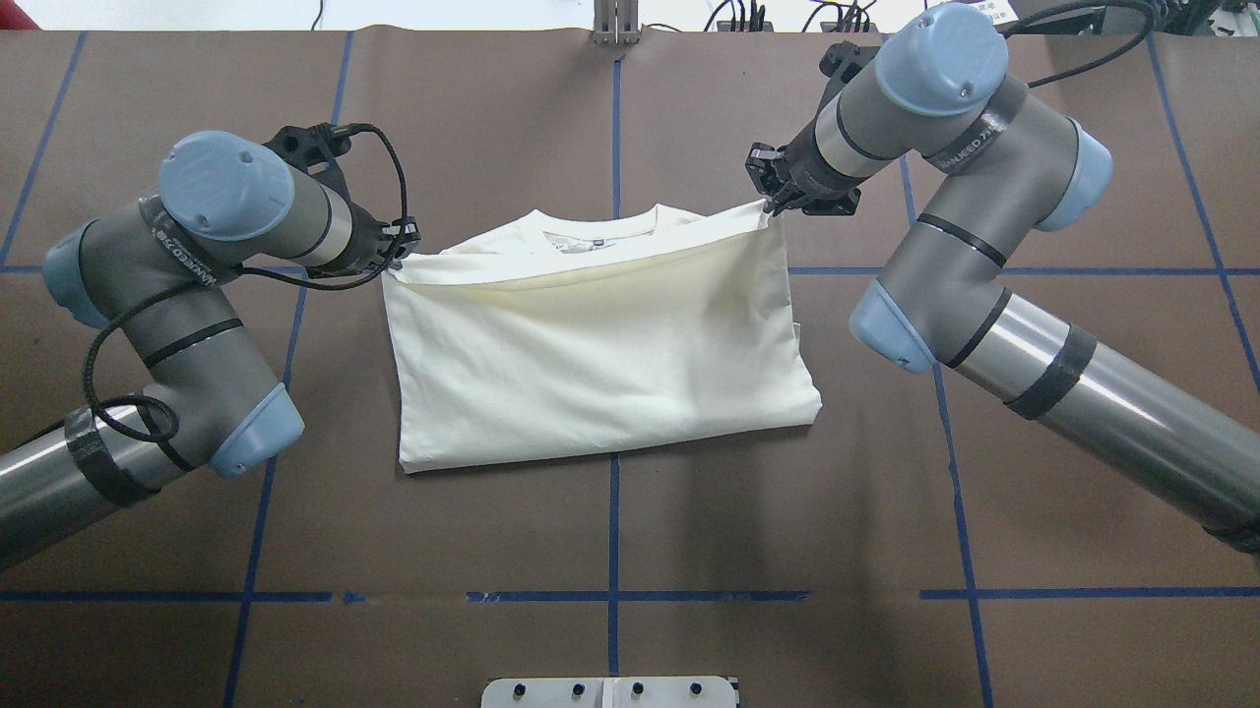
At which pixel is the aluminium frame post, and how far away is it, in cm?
(615, 22), 99.0 cm
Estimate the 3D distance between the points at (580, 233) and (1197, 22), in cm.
108.8
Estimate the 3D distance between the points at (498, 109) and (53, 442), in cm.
68.1
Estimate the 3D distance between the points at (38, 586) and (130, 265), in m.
0.49
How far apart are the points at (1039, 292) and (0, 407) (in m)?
1.29
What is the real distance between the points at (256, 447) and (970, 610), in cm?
73.2
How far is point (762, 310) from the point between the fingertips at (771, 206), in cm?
13.0
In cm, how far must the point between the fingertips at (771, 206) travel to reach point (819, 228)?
16.3
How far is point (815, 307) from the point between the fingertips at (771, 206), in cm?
16.3
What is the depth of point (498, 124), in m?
0.98
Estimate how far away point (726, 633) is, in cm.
74.5
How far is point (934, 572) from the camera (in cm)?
76.6
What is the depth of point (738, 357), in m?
0.83
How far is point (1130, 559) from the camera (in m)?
0.78
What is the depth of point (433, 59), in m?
1.02
